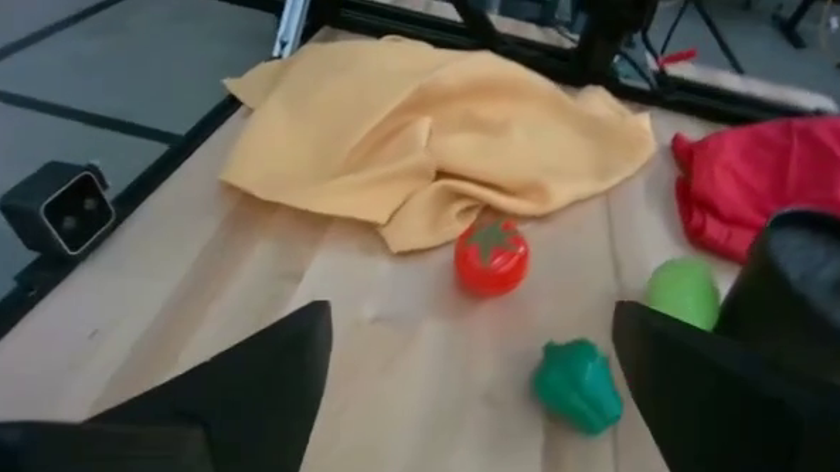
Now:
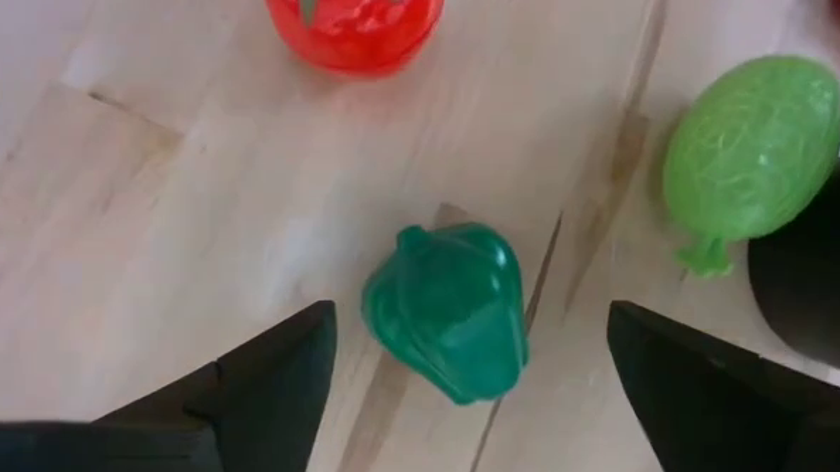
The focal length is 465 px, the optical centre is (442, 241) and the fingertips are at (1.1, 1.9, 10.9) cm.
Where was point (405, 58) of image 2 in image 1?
[516, 284]
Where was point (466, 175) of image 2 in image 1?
[554, 335]
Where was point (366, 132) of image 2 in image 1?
[500, 321]
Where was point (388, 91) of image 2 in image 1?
[504, 303]
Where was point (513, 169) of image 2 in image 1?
[575, 329]
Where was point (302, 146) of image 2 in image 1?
[473, 331]
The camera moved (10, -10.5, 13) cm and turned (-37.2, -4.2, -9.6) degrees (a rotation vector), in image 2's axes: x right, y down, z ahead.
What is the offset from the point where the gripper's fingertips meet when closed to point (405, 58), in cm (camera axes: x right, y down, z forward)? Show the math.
Match in image 1: (516, 284)
Lens distortion: small
Without the rotation = (516, 284) rotated by (37.2, 4.2, 9.6) degrees = (587, -30)
Disparity in x = 587 - 405 = 182 px
Pixels from centre = 587 - 442 = 145 px
Depth = (focal length * move right - pixels from centre * move ahead) / disparity = (465 * 10 - 145 * 13) / 182 = (4650 - 1885) / 182 = 2765 / 182 = 15.2 cm
Right of the camera = (x - centre x) * depth / focal length = (405 - 442) * 15.2 / 465 = -1.2 cm
Down from the camera = (y - centre y) * depth / focal length = (58 - 241) * 15.2 / 465 = -6.0 cm
From the fingertips = (right, down, depth) - fingertips = (-1.2, -6.0, 15.2) - (1.1, 1.9, 10.9) = (-2.3, -7.9, 4.3) cm
If I closed now, would that point be between the fingertips? no
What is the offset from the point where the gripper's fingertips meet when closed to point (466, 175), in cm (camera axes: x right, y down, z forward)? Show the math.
Match in image 1: (554, 335)
Lens distortion: small
Without the rotation = (554, 335) rotated by (37.2, 4.2, 9.6) degrees = (610, 40)
Disparity in x = 610 - 466 = 144 px
Pixels from centre = 610 - 442 = 168 px
Depth = (focal length * move right - pixels from centre * move ahead) / disparity = (465 * 10 - 168 * 13) / 144 = (4650 - 2184) / 144 = 2466 / 144 = 17.1 cm
Right of the camera = (x - centre x) * depth / focal length = (466 - 442) * 17.1 / 465 = 0.9 cm
Down from the camera = (y - centre y) * depth / focal length = (175 - 241) * 17.1 / 465 = -2.4 cm
From the fingertips = (right, down, depth) - fingertips = (0.9, -2.4, 17.1) - (1.1, 1.9, 10.9) = (-0.2, -4.3, 6.2) cm
If I closed now, would that point be between the fingertips? no
